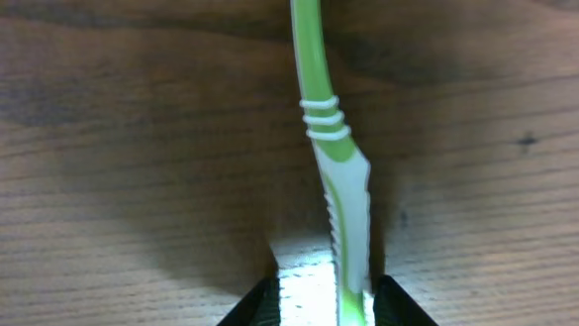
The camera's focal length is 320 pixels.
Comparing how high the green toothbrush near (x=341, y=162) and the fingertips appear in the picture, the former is higher.
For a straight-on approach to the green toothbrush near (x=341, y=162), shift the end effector 7mm right and 41mm up.
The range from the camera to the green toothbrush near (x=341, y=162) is 80mm.
